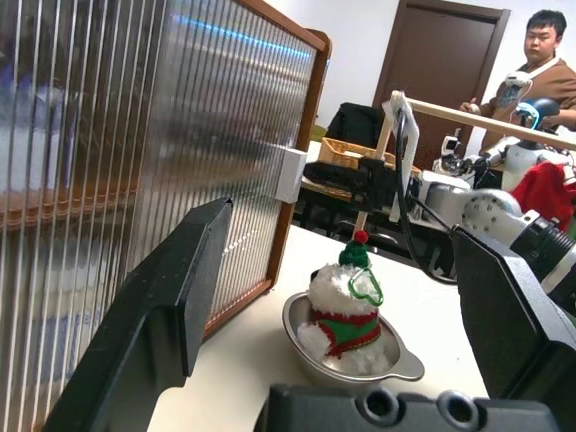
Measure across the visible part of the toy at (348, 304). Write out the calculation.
Real span: about 6.9 cm
Edge pixels: (312, 308), (382, 301)
Span in the image = sqrt((382 - 312)^2 + (308 - 301)^2) = 70 px
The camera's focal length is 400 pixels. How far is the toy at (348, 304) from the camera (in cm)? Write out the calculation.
Distance from the camera = focal length * real span / span in the image = 400 * 6.9 / 70 = 39.4 cm
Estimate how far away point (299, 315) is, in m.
0.417
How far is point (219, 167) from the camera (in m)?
0.316
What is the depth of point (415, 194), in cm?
42.2
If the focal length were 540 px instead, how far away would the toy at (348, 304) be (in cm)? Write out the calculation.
Distance from the camera = focal length * real span / span in the image = 540 * 6.9 / 70 = 53.2 cm
